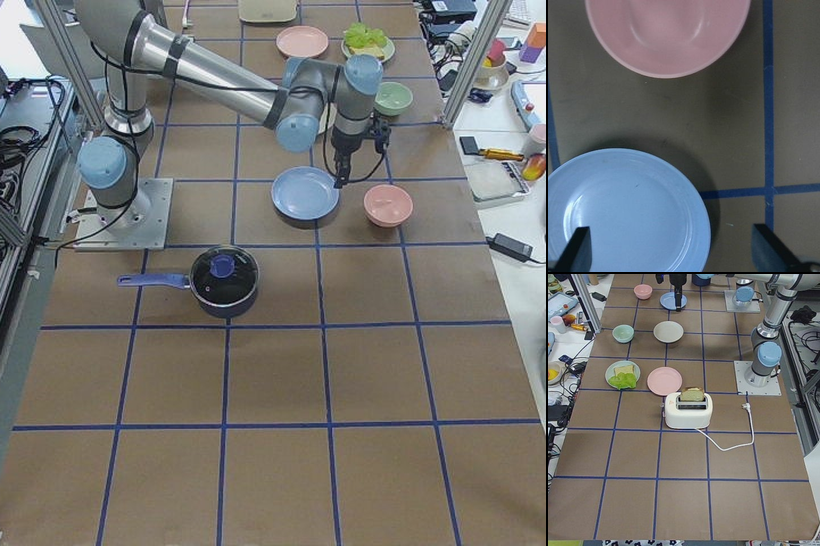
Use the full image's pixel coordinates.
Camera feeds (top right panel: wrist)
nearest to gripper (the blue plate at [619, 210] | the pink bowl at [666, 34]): blue plate
